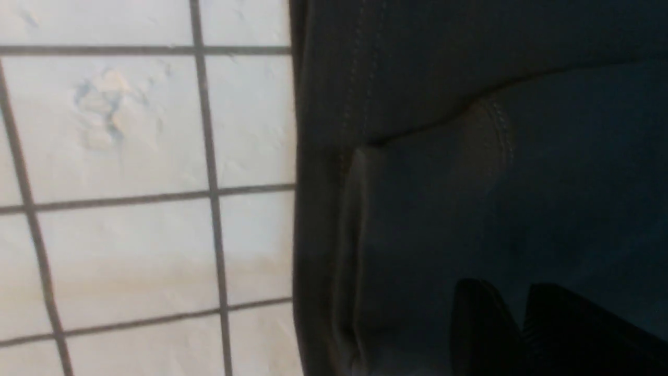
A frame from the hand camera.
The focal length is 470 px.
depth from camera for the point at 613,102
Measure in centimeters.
15.5 cm.
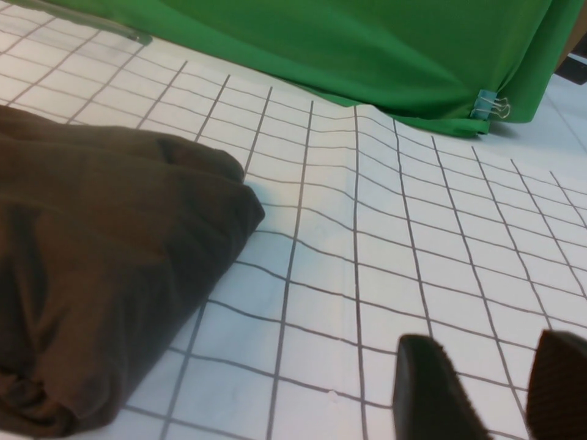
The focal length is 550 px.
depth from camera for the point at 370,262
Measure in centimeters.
40.0 cm.
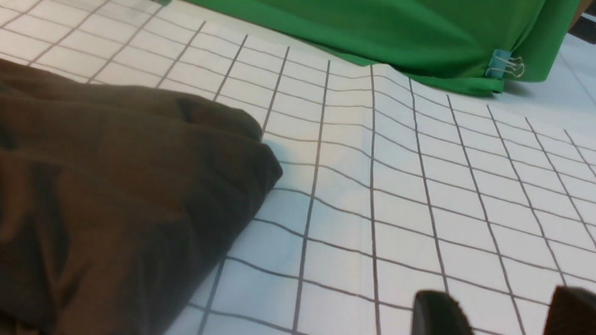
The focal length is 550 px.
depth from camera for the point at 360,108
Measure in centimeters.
52.1 cm.
